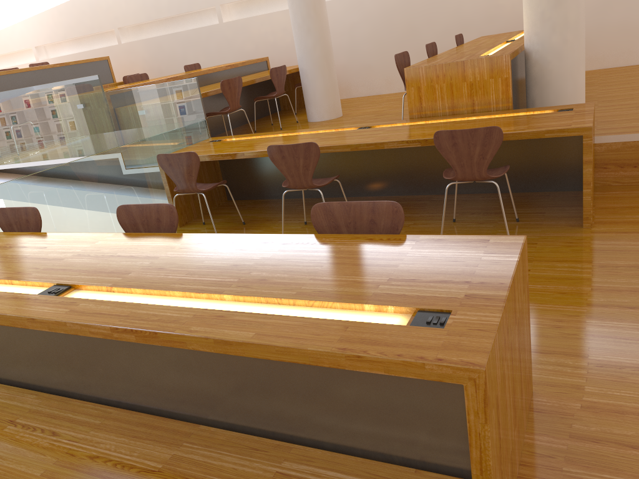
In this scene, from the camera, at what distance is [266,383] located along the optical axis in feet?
4.87

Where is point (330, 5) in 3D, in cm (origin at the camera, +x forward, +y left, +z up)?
(789, -16, 333)

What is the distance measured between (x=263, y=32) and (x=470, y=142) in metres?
6.22

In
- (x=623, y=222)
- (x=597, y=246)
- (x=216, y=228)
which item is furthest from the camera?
(x=216, y=228)

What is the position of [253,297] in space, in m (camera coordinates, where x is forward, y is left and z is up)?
(1.70, 0.20, -0.18)

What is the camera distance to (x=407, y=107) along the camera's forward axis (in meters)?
6.44

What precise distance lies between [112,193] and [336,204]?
2.65 m

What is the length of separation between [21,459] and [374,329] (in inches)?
44.7

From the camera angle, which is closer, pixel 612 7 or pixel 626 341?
pixel 626 341

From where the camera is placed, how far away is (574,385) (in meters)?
1.98

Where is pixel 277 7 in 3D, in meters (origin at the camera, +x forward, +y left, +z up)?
(8.47, 0.64, 3.56)

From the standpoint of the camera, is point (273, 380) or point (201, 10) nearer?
point (273, 380)

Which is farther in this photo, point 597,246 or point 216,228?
point 216,228

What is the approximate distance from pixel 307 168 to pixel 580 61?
2239mm

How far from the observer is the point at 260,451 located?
4.92 feet

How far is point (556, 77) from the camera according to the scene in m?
4.12

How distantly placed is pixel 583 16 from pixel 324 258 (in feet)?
10.9

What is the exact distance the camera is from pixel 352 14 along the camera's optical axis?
25.6 feet

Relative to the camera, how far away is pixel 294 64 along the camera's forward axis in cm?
848

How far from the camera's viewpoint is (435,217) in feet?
12.7

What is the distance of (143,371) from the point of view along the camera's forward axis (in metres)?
1.70

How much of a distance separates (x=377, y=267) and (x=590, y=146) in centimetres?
200

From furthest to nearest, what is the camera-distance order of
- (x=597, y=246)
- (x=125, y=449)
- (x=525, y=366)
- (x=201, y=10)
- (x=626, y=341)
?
(x=201, y=10) → (x=597, y=246) → (x=626, y=341) → (x=525, y=366) → (x=125, y=449)
